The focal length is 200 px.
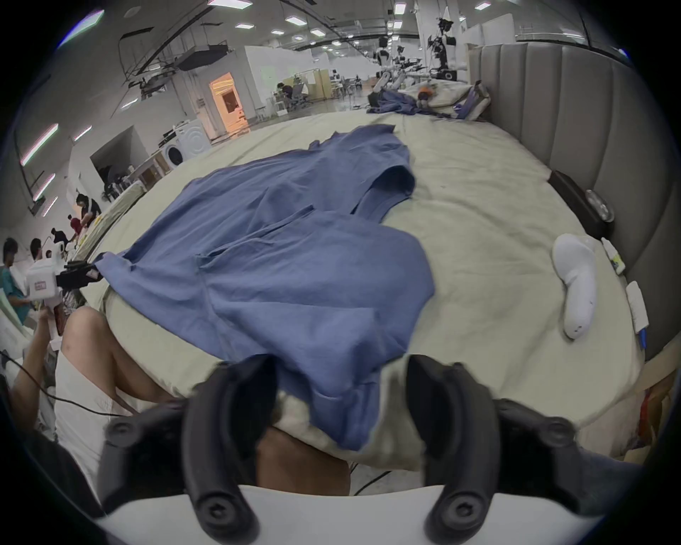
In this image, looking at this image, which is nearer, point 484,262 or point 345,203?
point 484,262

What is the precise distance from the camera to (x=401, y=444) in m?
0.091

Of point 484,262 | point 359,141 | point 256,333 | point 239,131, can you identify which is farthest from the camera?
point 239,131

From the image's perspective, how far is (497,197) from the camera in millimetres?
214

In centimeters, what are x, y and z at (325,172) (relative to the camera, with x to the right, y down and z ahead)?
(-2.2, -15.4, 28.6)

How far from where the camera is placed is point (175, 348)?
0.522 feet

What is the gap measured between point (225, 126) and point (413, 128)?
26.440 feet

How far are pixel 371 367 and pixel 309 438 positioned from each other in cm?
6.4

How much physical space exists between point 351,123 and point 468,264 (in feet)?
2.043

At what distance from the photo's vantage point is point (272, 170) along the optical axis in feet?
1.216

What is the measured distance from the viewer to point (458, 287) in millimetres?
153

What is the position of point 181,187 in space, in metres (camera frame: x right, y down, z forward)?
(-0.561, -0.303, 0.528)

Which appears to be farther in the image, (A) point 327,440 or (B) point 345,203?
(B) point 345,203

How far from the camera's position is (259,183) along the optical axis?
336mm

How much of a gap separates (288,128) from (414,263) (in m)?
0.853

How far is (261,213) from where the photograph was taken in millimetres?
233

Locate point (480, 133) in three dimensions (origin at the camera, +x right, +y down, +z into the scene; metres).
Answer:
(0.396, -0.395, 0.388)

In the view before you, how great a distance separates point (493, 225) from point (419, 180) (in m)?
0.124

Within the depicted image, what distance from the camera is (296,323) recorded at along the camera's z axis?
0.134 meters

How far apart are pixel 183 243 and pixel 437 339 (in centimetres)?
34.8

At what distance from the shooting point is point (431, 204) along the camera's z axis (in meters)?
0.222

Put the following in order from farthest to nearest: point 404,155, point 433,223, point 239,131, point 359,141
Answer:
point 239,131
point 359,141
point 404,155
point 433,223
